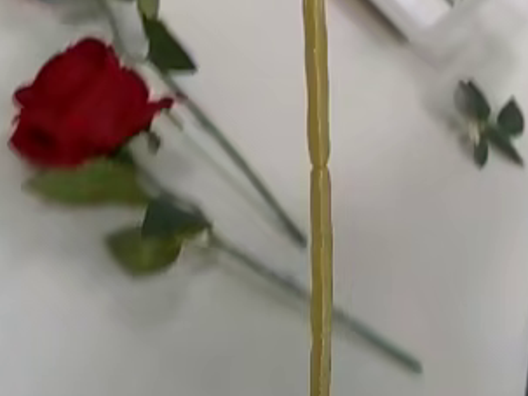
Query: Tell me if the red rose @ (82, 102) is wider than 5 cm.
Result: Yes.
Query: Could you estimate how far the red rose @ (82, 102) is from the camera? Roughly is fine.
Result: 37 cm.
